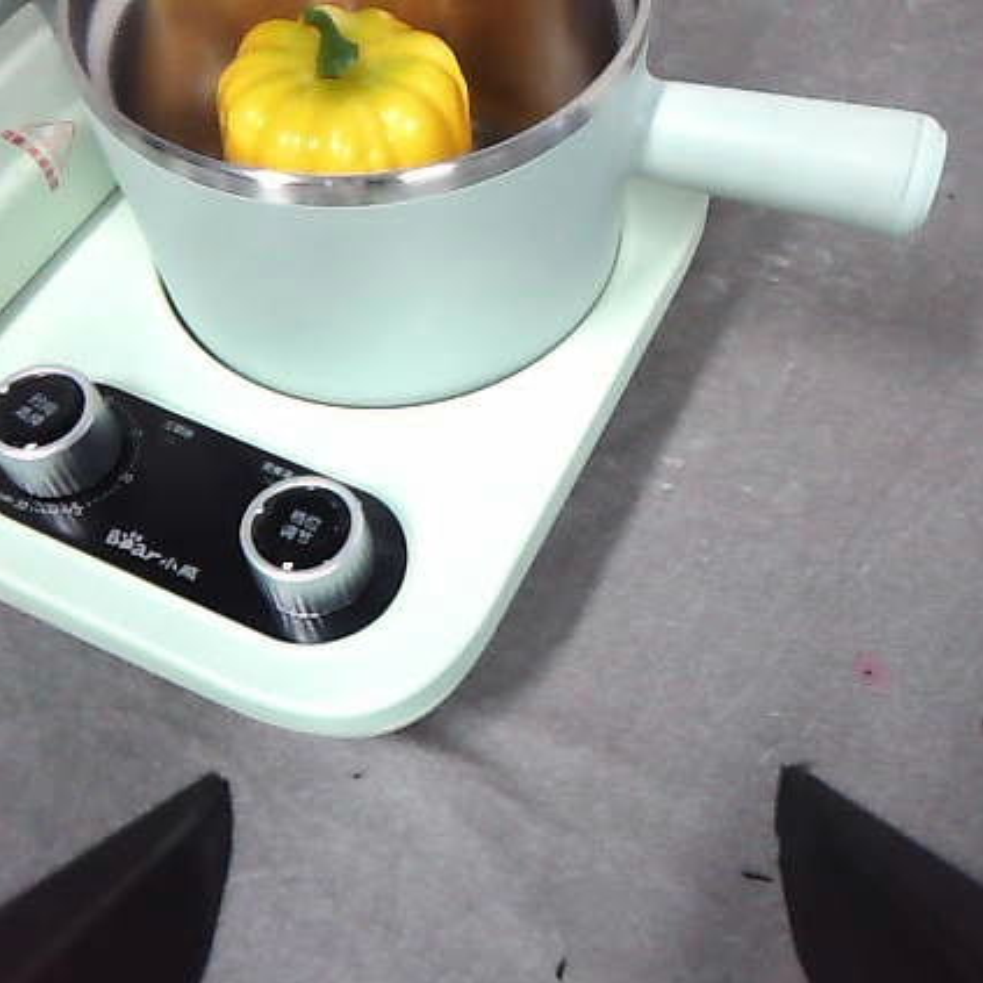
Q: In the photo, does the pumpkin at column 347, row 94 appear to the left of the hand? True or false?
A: true
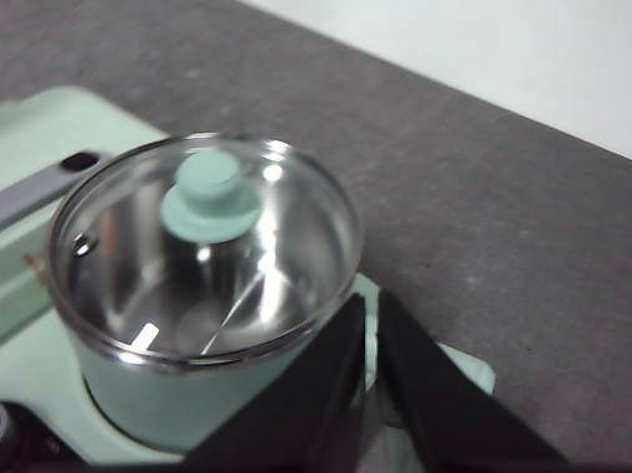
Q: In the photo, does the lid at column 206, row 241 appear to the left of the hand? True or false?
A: true
